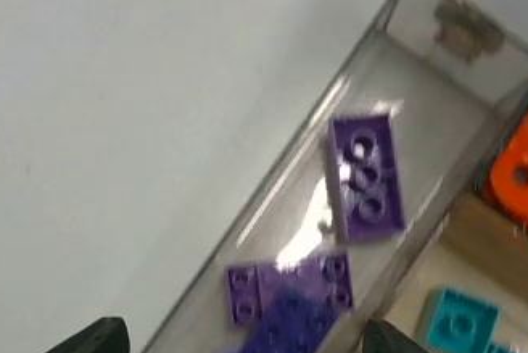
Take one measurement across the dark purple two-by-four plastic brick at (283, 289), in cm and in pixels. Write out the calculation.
Physical size ≈ 6.1 cm
Endpoints: (230, 297), (349, 280)
Size in pixels = √((349 - 230)² + (297 - 280)²) = 120 px
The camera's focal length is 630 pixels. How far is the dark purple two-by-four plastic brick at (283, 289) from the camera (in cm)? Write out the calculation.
Distance from the camera = focal length × physical size / size in pixels = 630 × 6.1 / 120 = 32.0 cm
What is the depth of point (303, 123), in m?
0.34
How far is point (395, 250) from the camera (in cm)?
34.0
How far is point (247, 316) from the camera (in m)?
0.32
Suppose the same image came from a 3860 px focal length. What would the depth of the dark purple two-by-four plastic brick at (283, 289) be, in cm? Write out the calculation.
Distance from the camera = focal length × physical size / size in pixels = 3860 × 6.1 / 120 = 196.2 cm
